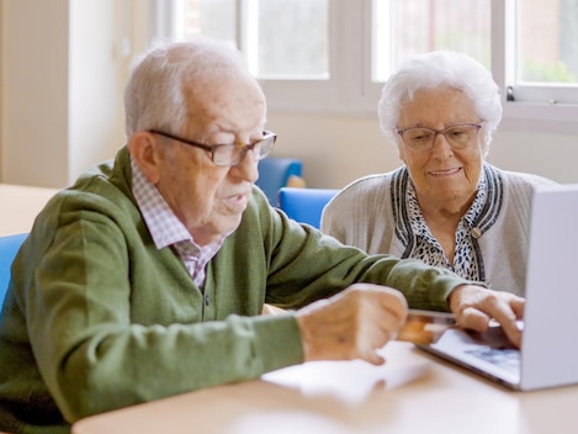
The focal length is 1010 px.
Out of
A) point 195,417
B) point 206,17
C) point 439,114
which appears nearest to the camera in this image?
point 195,417

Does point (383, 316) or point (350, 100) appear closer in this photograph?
point (383, 316)

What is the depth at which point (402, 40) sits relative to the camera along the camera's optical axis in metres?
4.18

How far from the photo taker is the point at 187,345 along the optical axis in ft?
4.12

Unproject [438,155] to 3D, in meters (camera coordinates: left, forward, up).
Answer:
(-0.33, 2.26, 0.14)

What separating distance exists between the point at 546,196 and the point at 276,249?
27.7 inches

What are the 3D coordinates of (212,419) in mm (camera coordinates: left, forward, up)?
(90, 1195, -240)

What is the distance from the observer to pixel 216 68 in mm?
1520

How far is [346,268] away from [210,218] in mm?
369

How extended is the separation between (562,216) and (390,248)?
108 centimetres

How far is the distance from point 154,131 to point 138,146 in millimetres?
36

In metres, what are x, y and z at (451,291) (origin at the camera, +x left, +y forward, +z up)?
(-0.26, 1.66, -0.12)

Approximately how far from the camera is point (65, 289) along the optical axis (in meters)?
1.31

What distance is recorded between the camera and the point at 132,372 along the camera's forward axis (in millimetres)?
1237

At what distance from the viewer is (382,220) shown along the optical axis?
2318 millimetres

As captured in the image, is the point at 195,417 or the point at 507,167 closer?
the point at 195,417

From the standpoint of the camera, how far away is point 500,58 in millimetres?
3573

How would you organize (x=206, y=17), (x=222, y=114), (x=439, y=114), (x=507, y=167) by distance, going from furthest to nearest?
(x=206, y=17) → (x=507, y=167) → (x=439, y=114) → (x=222, y=114)

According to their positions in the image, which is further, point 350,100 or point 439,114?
point 350,100

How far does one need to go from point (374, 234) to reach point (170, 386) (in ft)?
3.72

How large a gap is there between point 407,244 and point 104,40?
3205 mm

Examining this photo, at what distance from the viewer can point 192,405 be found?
1236mm

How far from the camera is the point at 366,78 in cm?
420
